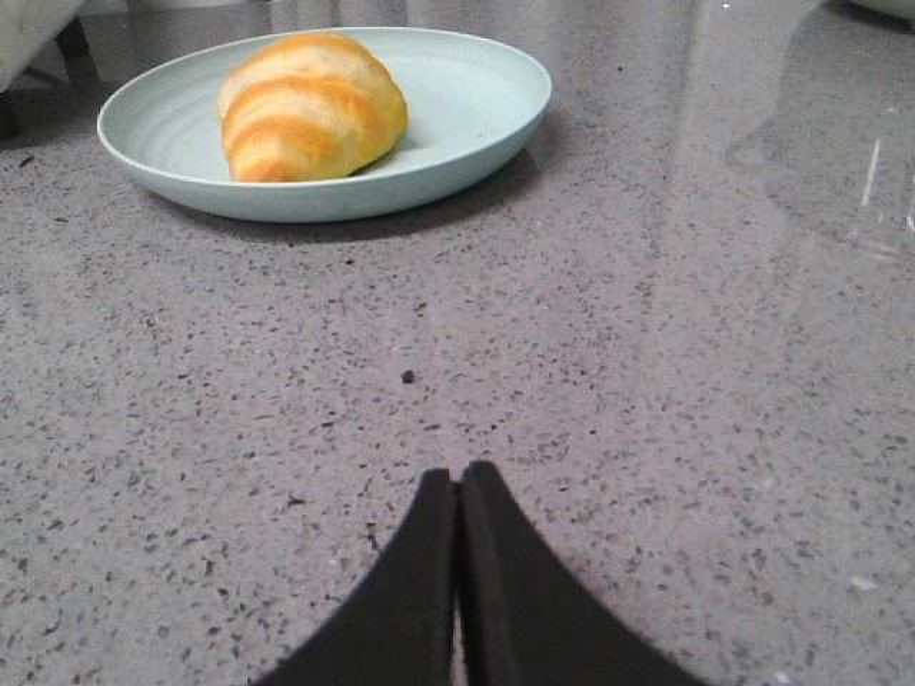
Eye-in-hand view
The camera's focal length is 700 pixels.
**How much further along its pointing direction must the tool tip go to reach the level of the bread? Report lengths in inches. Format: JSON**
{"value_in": 7.9}

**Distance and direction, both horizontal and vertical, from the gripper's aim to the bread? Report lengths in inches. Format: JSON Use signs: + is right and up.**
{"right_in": -2.3, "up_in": 2.1}

